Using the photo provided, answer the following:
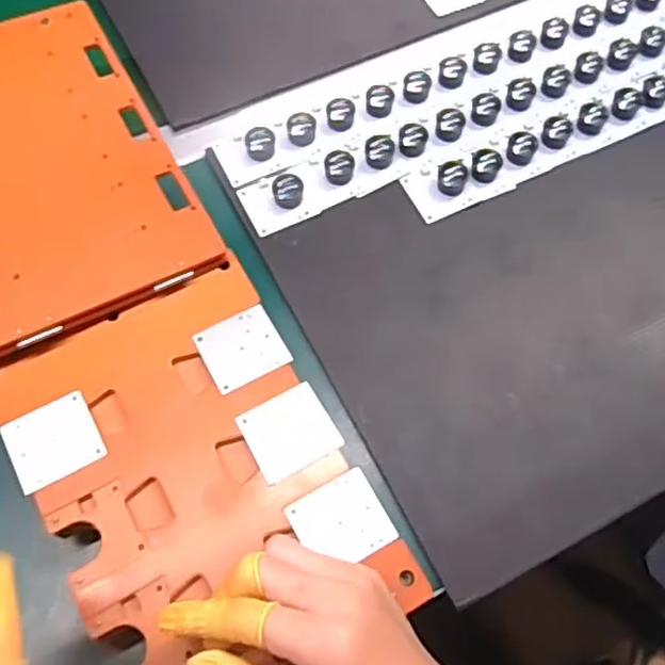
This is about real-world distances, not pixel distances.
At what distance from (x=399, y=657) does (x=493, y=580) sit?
0.107 meters

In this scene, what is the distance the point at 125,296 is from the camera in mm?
428

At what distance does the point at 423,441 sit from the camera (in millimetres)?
439

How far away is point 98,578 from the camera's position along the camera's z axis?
0.369m

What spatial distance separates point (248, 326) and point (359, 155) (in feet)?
0.562

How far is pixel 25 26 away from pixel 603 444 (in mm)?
482

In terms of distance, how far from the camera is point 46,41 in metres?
0.490

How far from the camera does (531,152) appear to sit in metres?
0.526

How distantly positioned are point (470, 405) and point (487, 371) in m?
0.026

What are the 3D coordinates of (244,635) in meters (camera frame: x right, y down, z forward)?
(-0.038, 0.132, 0.306)

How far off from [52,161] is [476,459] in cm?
33.0

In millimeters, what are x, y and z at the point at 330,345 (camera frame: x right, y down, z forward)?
(-1, 9, 461)

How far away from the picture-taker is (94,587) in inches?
14.36

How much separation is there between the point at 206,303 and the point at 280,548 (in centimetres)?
16.6

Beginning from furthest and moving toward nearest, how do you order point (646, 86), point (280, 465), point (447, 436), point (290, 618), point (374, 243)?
point (646, 86)
point (374, 243)
point (447, 436)
point (280, 465)
point (290, 618)

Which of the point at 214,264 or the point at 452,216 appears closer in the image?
the point at 214,264

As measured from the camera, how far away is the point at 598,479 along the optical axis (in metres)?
0.427

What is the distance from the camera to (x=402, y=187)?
1.697 feet

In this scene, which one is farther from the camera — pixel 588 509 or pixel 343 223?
pixel 343 223

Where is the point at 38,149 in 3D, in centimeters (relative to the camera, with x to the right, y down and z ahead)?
(-19.0, -11.8, 45.5)

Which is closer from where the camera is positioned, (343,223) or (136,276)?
(136,276)

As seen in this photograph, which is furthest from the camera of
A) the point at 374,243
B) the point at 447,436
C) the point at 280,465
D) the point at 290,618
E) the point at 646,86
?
the point at 646,86

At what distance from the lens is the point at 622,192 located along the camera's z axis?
518 millimetres
